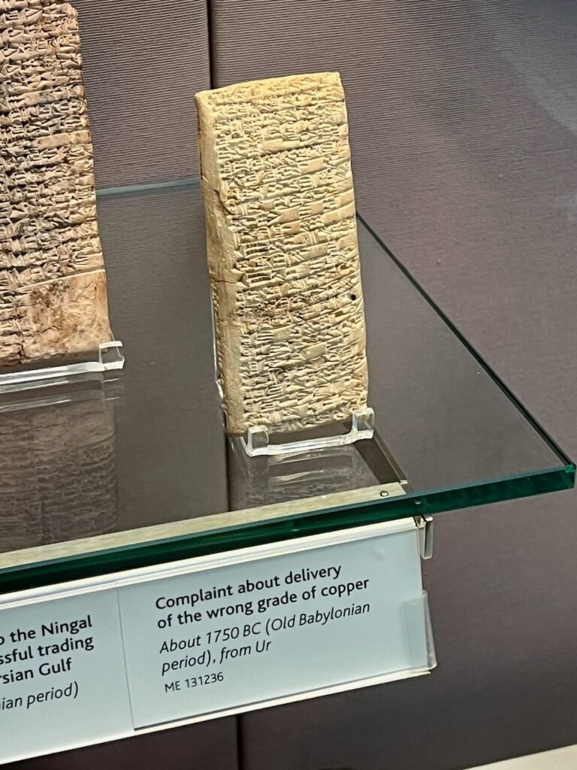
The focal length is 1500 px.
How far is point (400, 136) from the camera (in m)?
0.615
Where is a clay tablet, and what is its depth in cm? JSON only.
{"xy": [282, 251], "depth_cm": 47.0}
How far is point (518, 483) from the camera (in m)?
0.459
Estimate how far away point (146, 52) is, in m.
0.567
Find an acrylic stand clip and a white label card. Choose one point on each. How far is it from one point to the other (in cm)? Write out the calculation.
Acrylic stand clip: pixel (267, 445), depth ≈ 48.9 cm
White label card: pixel (269, 629), depth ≈ 46.9 cm
Gap in the image plane ≈ 5.7 cm
Depth gap = 48.9 - 46.9 = 2.0 cm
Distance = sqrt(gap in the image plane^2 + depth gap^2) = sqrt(5.7^2 + 2.0^2) = 6.0 cm
